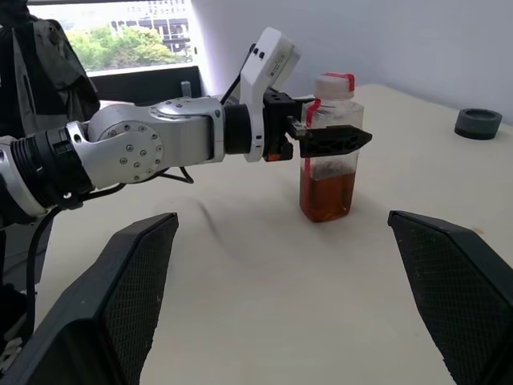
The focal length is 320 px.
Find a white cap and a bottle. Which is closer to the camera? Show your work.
White cap: pixel (333, 86), depth ≈ 29.6 cm
Bottle: pixel (326, 186), depth ≈ 34.5 cm
Comparison: 29.6 < 34.5
Closer to the camera: white cap
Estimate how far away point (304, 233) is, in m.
0.352
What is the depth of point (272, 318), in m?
0.261
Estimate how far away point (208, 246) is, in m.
0.337
